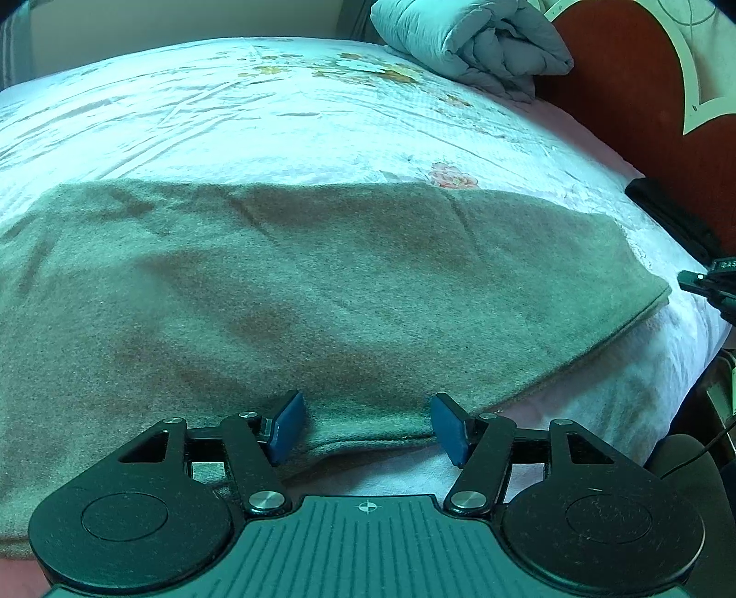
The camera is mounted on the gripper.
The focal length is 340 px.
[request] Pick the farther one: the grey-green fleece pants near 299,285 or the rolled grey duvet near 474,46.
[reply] the rolled grey duvet
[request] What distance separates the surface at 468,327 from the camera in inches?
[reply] ~7.6 inches
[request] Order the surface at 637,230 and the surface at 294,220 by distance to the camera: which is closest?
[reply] the surface at 294,220
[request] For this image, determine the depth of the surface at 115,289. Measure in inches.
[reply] ~5.6 inches
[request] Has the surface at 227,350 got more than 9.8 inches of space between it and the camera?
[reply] no
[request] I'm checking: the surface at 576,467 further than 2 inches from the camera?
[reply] yes
